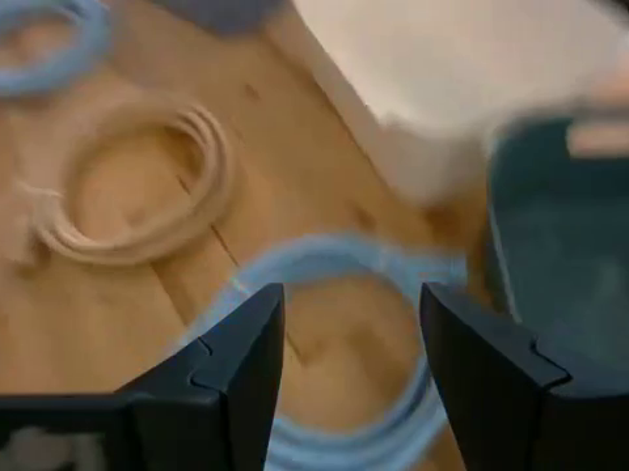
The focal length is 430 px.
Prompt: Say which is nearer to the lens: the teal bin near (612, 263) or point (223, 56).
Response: The teal bin near (612, 263), by the look of it.

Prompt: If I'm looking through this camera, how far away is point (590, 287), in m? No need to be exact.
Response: Roughly 0.24 m.

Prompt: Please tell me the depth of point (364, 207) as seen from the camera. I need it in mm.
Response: 275 mm.

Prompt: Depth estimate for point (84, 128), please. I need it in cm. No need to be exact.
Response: That's 33 cm.

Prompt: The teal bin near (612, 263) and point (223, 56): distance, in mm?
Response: Approximately 317 mm.

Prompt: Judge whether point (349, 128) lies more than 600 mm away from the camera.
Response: No

